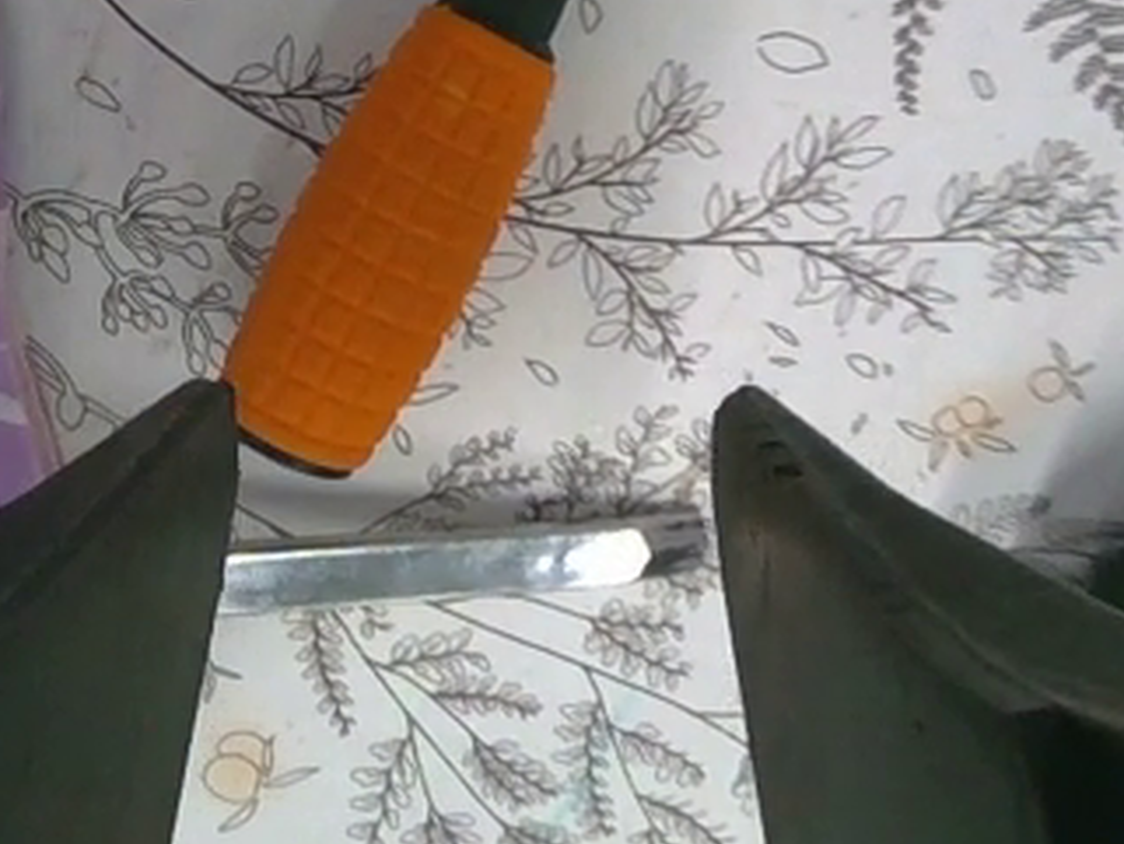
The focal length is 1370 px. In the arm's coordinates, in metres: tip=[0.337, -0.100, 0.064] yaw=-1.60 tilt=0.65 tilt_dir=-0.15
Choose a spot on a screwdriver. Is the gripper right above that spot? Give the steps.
Screwdriver: pixel (390, 236)
Where the gripper would land: (450, 331)
Gap right in the image ≈ -0.007 m
Gap up in the image ≈ 0.014 m
Image right, in the arm's axes = (cos(yaw), sin(yaw)) = (cos(-1.60), sin(-1.60)) = (-0.029, -1.000)
Image up, in the arm's axes = (-sin(yaw), cos(yaw)) = (1.000, -0.029)
Move = gap right × image right + gap up × image up = -0.007 × (-0.029, -1.000) + 0.014 × (1.000, -0.029) = (0.014, 0.007) m
Target = tip + move = (0.337, -0.100) + (0.014, 0.007) = (0.351, -0.093) m
Distance to move = √(0.014² + 0.007²) = 0.016 m
Lined up (within 0.02 m)? 0.016 < 0.02, so yes
